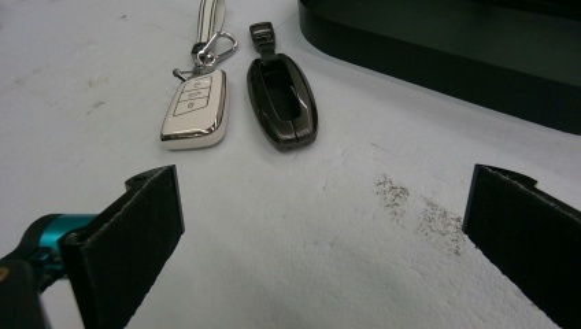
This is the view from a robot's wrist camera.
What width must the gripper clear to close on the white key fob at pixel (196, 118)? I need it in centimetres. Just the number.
3.8

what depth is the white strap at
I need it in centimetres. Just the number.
26.6

